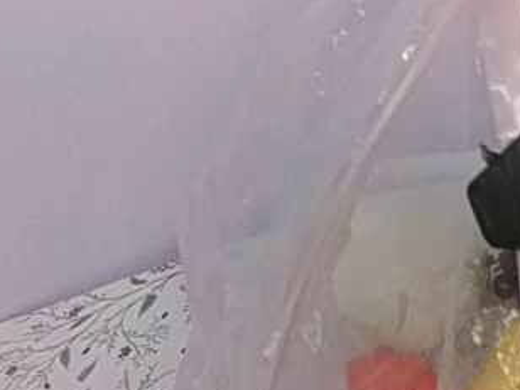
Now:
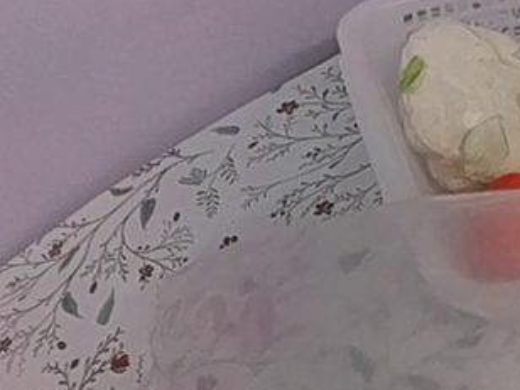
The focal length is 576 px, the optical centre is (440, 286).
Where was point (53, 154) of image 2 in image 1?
[90, 235]
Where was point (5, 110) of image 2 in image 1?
[58, 190]
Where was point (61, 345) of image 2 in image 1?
[47, 386]
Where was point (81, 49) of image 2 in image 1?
[123, 158]
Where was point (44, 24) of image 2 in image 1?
[96, 131]
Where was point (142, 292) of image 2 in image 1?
[115, 367]
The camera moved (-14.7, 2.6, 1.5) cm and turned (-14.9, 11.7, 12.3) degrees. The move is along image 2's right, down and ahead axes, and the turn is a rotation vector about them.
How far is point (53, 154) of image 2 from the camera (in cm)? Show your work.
Same point in image 1: (90, 235)
Lens distortion: too large to triangulate
Estimated depth ≈ 39.8 cm
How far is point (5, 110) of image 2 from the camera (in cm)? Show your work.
Same point in image 1: (58, 190)
Lens distortion: too large to triangulate
Estimated depth ≈ 34.6 cm
